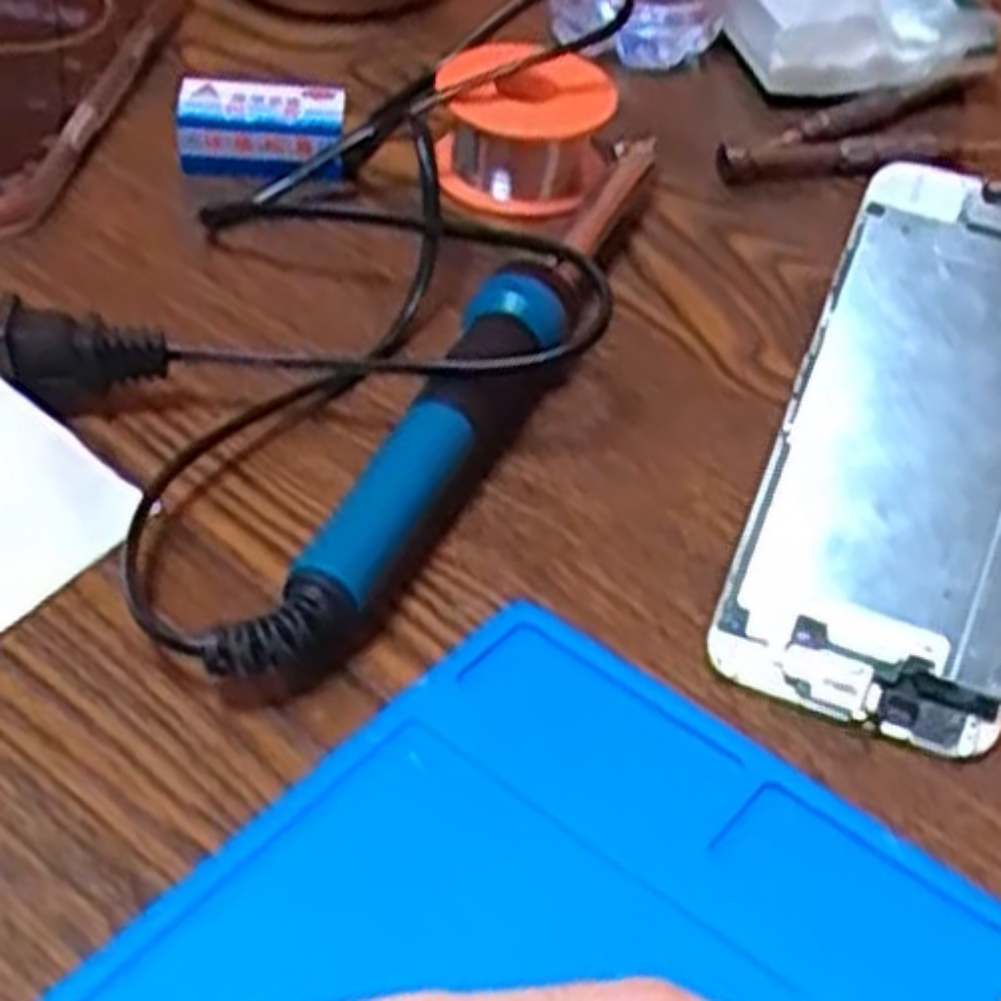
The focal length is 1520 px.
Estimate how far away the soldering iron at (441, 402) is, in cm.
38.4
